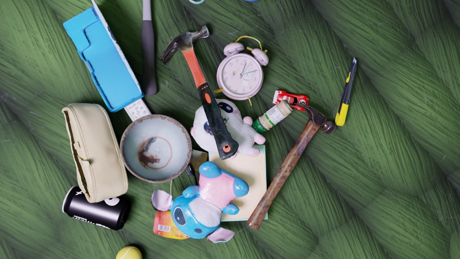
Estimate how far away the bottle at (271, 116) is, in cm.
81.1
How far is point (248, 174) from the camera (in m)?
0.817
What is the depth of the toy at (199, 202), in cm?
77.6
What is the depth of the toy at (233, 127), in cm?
78.6
